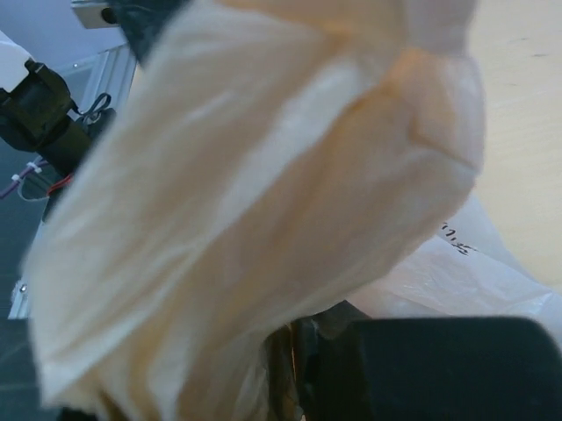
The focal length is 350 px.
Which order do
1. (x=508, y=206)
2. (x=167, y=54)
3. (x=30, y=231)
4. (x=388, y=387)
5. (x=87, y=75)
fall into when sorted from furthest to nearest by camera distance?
(x=87, y=75), (x=30, y=231), (x=508, y=206), (x=167, y=54), (x=388, y=387)

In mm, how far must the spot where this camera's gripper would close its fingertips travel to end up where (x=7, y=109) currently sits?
377

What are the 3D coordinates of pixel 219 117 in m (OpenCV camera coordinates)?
(-0.012, -0.019, 0.068)

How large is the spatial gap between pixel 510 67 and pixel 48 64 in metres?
0.78

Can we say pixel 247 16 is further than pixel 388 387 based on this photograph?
Yes

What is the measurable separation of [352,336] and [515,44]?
19.59 inches

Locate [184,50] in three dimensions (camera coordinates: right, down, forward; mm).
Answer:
(-18, -31, 65)

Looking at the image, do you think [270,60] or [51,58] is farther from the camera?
[51,58]

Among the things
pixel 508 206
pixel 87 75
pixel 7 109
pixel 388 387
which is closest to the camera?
pixel 388 387

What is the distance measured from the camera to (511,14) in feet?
1.42

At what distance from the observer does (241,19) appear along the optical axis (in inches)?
2.54

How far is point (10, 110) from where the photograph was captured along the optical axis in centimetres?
36.3

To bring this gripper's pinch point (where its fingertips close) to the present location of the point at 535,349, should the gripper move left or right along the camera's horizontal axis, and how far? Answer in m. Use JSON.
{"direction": "right", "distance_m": 0.029}

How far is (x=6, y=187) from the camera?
0.51 metres

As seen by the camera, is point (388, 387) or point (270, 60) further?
point (270, 60)

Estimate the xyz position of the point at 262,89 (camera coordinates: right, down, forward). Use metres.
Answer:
(-0.004, -0.025, 0.070)

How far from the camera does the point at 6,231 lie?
46.3cm

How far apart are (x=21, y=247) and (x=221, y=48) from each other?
499 millimetres

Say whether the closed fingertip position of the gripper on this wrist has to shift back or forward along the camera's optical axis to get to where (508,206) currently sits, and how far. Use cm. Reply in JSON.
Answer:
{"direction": "forward", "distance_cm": 15.6}

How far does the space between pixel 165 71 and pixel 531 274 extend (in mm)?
311

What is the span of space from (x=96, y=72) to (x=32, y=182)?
248 mm

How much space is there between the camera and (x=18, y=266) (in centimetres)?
42.3

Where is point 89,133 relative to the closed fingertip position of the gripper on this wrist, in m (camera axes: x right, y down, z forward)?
(-0.284, -0.138, 0.366)

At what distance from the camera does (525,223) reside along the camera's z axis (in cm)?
29.4

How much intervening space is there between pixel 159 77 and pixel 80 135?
46.3 cm

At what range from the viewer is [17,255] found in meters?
0.43

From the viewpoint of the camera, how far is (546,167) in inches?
12.38
